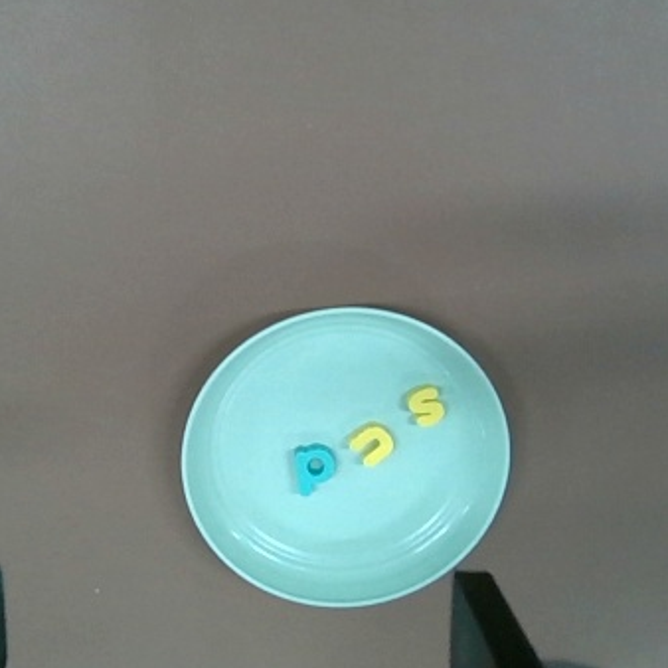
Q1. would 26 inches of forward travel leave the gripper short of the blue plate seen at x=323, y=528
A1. no

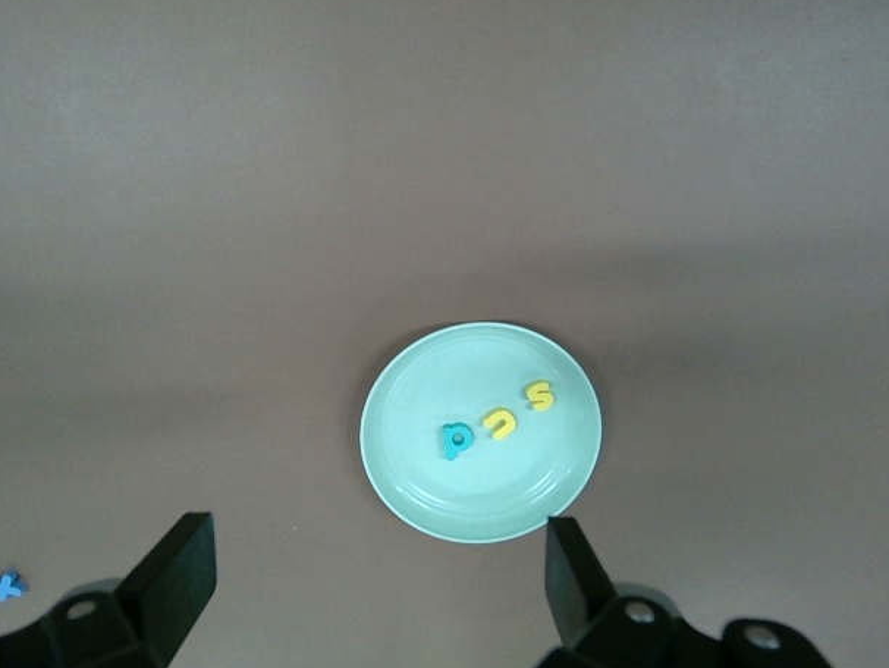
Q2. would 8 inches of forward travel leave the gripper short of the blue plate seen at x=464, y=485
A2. yes

